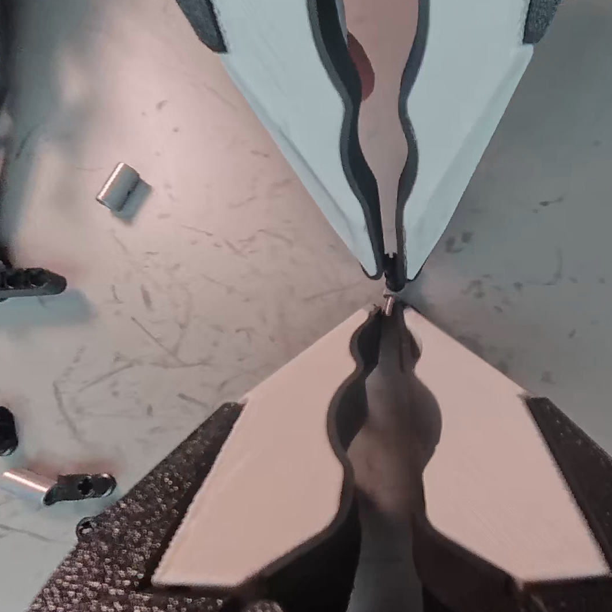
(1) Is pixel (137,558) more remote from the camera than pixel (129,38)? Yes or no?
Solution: No
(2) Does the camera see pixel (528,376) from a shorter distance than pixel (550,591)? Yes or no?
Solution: No
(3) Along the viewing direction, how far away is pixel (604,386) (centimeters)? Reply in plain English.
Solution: 12.7 cm or so.
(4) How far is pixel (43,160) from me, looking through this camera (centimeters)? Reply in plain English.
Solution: Pixel (43,160) sits about 21.0 cm away.
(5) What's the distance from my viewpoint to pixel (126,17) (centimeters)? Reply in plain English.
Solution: The camera is 22.4 cm from pixel (126,17).
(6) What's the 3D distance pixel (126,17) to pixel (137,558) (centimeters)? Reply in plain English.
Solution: Straight line: 22.1 cm.
